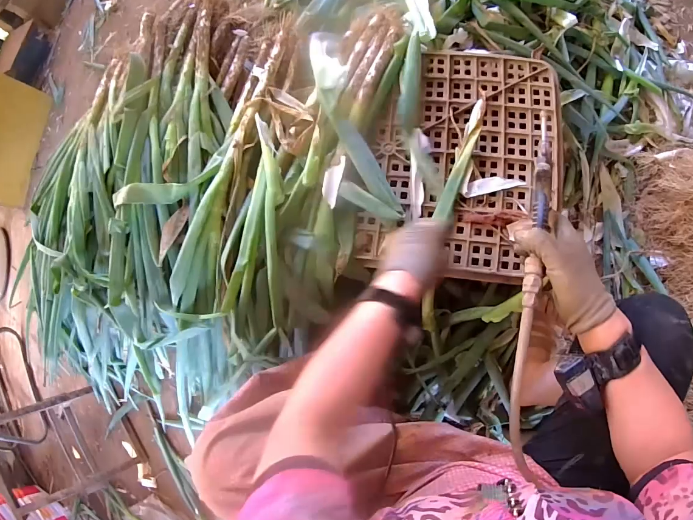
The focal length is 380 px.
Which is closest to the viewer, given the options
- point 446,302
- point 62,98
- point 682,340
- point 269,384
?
point 682,340

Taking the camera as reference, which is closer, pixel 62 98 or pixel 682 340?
pixel 682 340

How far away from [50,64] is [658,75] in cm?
291.3

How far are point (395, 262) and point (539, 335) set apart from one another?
45.9cm

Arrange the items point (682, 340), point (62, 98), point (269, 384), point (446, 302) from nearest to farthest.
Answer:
point (682, 340)
point (269, 384)
point (446, 302)
point (62, 98)

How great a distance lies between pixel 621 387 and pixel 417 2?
2.417 feet

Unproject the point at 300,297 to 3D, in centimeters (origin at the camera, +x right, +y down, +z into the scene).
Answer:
(-7.7, 6.2, 61.9)

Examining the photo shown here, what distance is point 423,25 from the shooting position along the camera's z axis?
58.7 cm

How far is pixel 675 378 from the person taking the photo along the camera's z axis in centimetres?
28.7

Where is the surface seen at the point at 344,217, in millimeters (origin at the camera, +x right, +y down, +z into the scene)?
(-3, -70, 613)

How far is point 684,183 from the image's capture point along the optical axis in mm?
578

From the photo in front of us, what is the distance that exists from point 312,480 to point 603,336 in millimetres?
294

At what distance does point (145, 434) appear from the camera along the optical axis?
1.046 m

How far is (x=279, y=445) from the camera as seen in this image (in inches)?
12.37

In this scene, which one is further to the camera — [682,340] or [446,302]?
[446,302]

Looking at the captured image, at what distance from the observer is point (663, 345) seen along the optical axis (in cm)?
28.7

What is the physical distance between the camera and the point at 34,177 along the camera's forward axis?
1299 mm

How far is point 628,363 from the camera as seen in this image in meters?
0.280

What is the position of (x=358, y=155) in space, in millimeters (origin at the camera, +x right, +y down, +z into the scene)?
(19, -165, 576)

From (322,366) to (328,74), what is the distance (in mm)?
488

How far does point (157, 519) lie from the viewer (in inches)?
37.27

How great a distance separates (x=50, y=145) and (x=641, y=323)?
2.098 metres
